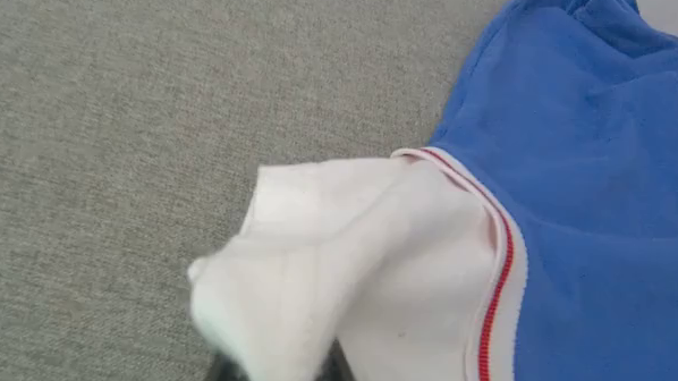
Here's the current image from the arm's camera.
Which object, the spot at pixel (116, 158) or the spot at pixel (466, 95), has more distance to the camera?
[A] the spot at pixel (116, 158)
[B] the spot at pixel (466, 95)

[B] the spot at pixel (466, 95)

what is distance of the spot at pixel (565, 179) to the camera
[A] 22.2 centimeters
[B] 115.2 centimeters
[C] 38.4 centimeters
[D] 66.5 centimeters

[A] 22.2 centimeters

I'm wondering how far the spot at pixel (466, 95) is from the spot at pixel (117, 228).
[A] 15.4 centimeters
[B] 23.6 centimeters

[A] 15.4 centimeters

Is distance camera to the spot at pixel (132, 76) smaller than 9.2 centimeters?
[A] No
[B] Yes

[A] No

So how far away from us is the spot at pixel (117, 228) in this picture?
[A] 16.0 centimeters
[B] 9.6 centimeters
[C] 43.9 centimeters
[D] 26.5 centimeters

[A] 16.0 centimeters

